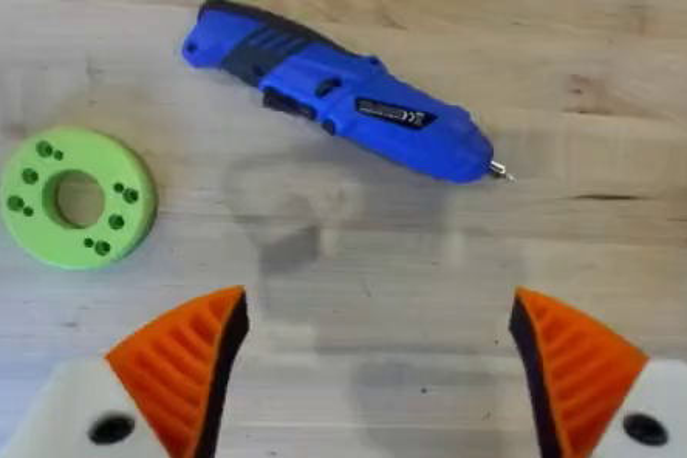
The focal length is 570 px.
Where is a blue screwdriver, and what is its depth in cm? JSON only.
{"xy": [344, 96], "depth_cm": 34.8}
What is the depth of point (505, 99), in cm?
40.6
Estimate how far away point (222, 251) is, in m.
0.396
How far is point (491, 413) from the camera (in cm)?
43.8
